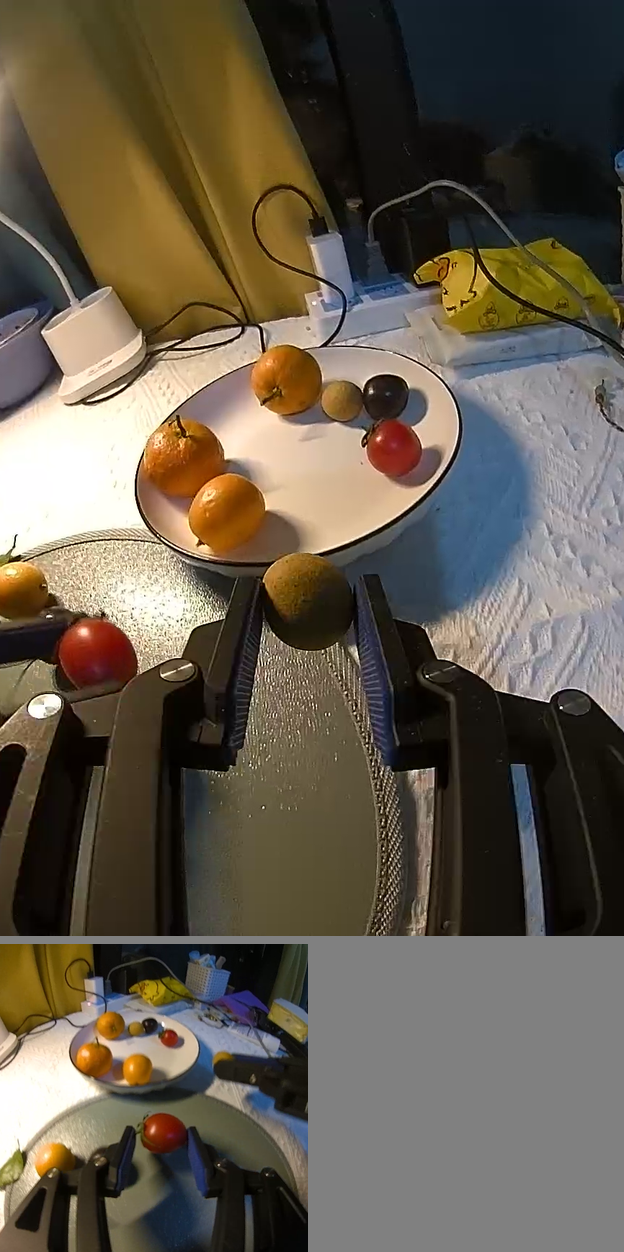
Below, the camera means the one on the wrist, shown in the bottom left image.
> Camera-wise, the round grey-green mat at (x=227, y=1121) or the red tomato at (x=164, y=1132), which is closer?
the red tomato
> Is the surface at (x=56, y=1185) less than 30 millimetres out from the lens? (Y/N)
N
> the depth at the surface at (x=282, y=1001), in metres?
0.263 metres
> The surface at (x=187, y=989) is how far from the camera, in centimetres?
32.5 centimetres
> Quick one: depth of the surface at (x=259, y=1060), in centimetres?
12.8 centimetres
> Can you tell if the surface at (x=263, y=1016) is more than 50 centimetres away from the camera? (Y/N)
N
